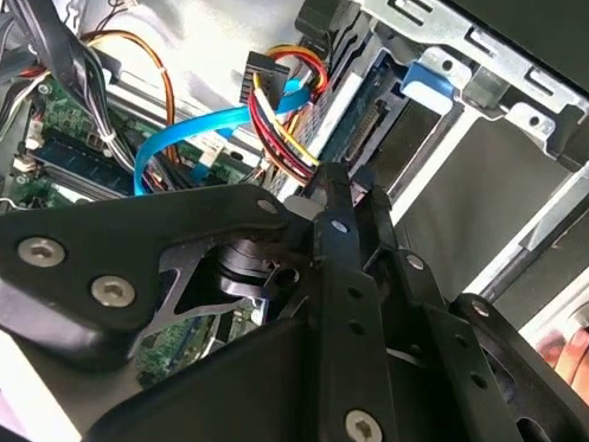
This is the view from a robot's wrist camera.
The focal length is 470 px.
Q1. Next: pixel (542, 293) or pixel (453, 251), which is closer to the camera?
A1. Pixel (542, 293).

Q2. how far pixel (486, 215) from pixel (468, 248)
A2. 1.9 cm.

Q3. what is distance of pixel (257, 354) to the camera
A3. 7.6 cm.

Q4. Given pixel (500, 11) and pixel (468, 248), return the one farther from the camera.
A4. Pixel (468, 248).

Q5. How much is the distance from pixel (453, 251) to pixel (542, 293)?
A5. 7.7 cm.

